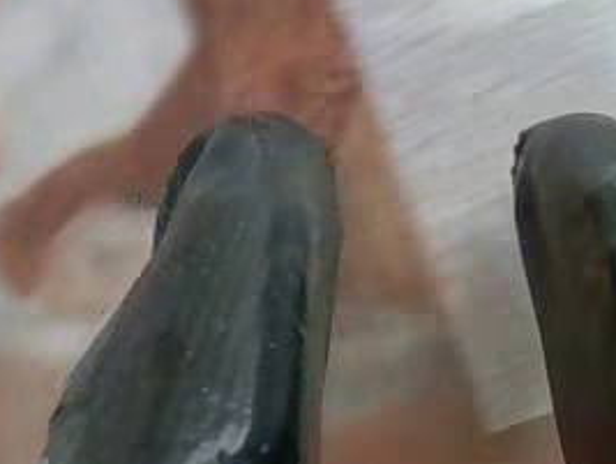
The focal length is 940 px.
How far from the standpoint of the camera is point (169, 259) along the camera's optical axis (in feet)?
0.24

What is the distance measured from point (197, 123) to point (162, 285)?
0.176 feet

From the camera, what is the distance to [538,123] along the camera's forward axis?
0.375 ft

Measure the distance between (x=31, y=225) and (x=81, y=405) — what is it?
6.3cm

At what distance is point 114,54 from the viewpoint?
0.388ft

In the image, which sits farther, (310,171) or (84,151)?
(84,151)

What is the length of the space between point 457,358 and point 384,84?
38 mm

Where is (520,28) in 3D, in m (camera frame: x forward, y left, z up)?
(0.114, -0.027, 0.026)

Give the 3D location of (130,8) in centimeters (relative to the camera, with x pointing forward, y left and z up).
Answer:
(11.7, 2.2, 2.8)

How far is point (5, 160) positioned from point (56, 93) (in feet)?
0.04

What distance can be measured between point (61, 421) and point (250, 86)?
61mm

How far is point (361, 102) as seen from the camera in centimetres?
11.8

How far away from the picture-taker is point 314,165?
10.2cm

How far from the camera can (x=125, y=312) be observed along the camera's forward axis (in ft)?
0.23

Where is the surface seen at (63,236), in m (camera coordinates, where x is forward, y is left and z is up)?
(0.124, 0.032, 0.000)

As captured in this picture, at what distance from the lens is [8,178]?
122 mm

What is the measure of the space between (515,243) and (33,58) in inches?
2.58

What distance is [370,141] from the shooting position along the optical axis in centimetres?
11.9

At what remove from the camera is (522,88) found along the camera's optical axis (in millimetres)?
116
